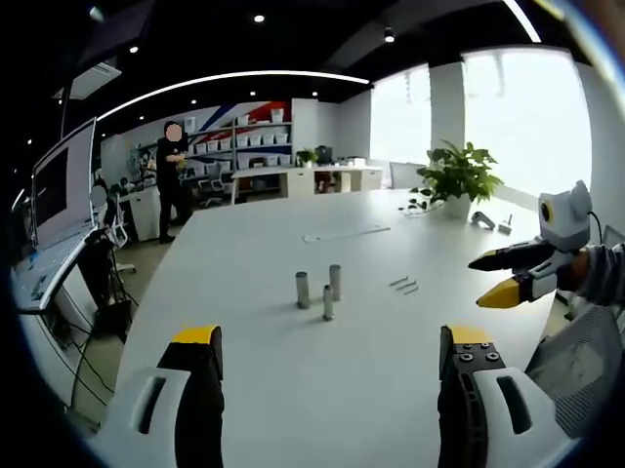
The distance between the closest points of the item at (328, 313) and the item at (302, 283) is 3.0 cm.
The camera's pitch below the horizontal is 22°.
